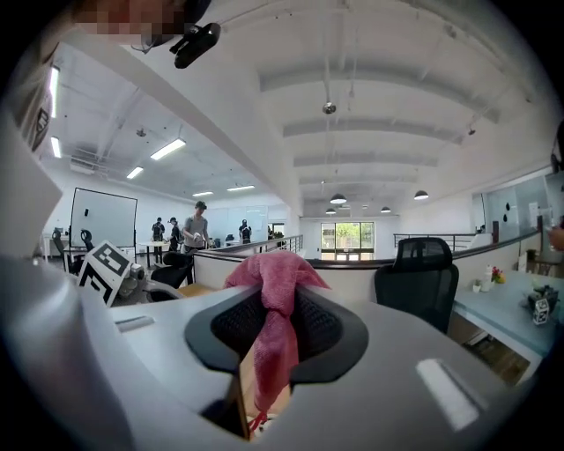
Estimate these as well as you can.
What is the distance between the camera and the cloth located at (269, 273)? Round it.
0.1 metres

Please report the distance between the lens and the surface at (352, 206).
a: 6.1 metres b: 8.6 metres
a

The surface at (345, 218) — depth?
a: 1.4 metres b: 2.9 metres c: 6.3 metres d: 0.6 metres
c

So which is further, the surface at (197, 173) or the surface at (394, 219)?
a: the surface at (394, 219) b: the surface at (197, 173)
a

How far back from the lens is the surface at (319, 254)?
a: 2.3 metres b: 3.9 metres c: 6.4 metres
c

